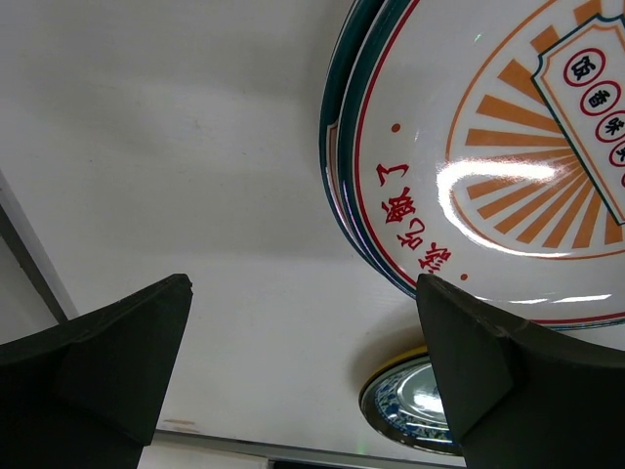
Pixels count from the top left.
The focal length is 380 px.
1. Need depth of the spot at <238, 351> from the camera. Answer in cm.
27.4
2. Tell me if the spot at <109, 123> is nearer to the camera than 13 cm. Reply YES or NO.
NO
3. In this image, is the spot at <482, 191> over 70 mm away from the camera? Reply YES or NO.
YES
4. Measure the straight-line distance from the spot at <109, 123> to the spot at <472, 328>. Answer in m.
0.161
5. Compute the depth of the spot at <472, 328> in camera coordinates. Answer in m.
0.097
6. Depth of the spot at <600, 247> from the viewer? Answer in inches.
6.5
